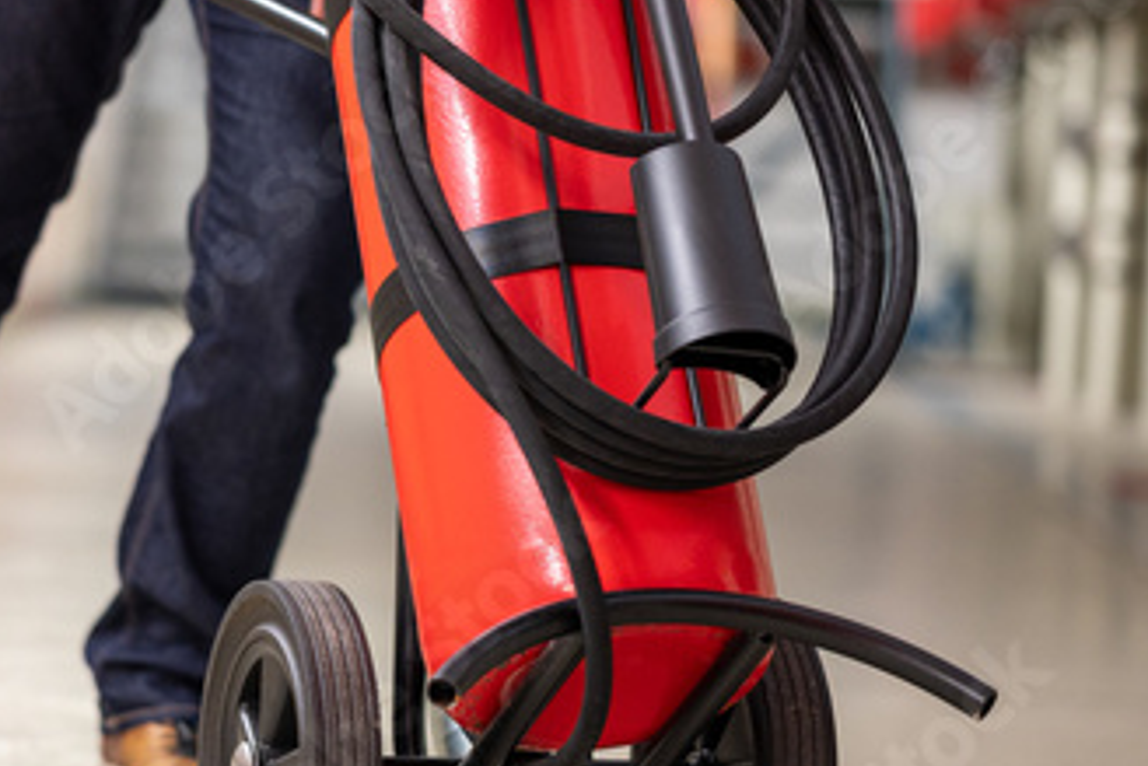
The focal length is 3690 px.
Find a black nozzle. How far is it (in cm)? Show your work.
Position in the image: (708, 267)
Edge pixels: (670, 145), (747, 379)
Size in pixels = sqrt((747 - 670)**2 + (379 - 145)**2) = 246 px
Actual size ~ 18.1 cm
Distance = focal length * actual size / size in pixels = 3690 * 18.1 / 246 = 271.5 cm
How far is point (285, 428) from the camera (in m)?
3.40
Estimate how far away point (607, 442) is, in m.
2.76
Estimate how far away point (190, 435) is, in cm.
341.7
